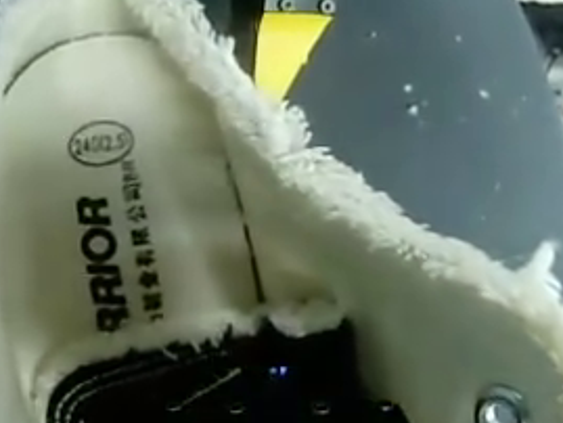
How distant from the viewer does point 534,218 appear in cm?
19.2

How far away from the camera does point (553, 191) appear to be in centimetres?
20.1

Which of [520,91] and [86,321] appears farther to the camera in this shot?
[520,91]

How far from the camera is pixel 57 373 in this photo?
89 mm

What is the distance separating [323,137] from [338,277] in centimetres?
7.6

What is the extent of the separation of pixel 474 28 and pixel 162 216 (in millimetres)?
183

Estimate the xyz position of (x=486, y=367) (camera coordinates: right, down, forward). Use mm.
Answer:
(34, 26, 64)

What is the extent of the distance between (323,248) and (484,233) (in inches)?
4.65

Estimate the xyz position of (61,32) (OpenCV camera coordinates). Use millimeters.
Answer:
(-56, -45, 96)

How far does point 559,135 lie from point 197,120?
0.679 ft

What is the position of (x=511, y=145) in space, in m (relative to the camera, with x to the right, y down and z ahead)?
(0.111, -0.032, 0.192)

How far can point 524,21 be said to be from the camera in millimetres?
218

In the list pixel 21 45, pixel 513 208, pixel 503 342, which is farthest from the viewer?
pixel 513 208

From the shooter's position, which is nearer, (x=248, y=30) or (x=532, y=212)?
(x=248, y=30)

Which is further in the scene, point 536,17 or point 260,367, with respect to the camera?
point 536,17

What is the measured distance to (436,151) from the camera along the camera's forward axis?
173 millimetres

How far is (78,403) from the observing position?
85 millimetres

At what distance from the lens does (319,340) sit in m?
0.097

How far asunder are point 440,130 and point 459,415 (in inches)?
5.20

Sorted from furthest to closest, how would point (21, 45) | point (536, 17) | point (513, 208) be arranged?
point (536, 17), point (513, 208), point (21, 45)

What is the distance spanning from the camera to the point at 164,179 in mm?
105

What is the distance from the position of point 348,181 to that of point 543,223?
0.162 m

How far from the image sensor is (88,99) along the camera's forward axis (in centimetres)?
10.1
